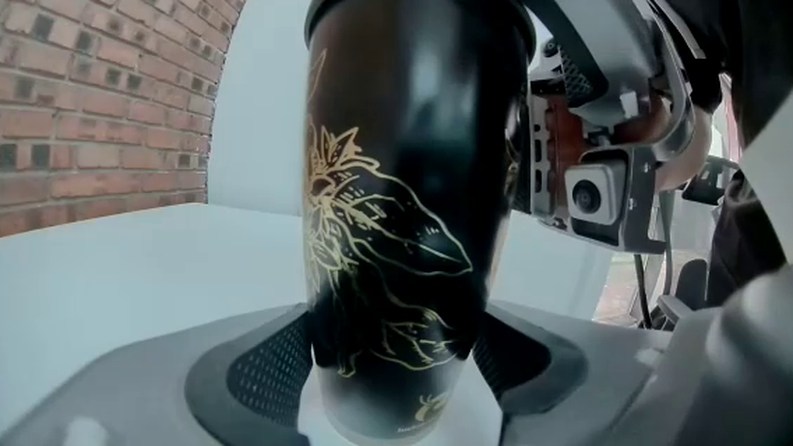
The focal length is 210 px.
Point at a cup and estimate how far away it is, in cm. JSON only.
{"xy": [419, 34], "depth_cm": 5.1}
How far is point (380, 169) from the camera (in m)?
0.06
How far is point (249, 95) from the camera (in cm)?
55.1
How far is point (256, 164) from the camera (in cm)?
56.9
